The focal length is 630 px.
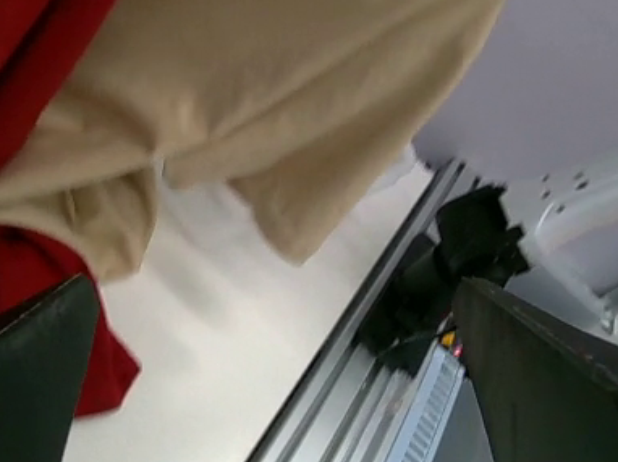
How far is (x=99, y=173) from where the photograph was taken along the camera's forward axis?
15.97 inches

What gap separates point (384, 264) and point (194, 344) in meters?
0.259

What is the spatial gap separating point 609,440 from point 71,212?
0.438m

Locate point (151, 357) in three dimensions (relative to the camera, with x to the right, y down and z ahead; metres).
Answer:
(-0.117, 0.093, 0.463)

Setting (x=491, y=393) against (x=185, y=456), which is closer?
(x=491, y=393)

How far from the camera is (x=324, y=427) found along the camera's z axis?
515 millimetres

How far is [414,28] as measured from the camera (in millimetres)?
356

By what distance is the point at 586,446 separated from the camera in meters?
0.087

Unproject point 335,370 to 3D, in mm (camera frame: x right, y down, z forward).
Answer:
(23, 122, 556)

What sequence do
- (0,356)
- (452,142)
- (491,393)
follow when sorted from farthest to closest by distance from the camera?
1. (452,142)
2. (491,393)
3. (0,356)

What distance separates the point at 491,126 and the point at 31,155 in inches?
25.22

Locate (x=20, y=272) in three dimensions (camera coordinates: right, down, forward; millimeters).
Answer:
(-193, 28, 413)

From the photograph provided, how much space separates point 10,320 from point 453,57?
315mm

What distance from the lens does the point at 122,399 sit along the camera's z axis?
0.425 meters

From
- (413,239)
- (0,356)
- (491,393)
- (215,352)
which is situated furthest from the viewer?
(413,239)

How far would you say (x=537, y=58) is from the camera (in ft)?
2.591

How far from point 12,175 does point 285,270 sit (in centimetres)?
27.0

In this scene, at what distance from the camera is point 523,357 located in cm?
10.8

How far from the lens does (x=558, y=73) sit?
0.788 metres

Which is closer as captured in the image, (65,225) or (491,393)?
(491,393)

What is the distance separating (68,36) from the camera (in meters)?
0.322

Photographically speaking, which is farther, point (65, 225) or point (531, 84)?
point (531, 84)

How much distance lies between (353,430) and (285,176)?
231 mm
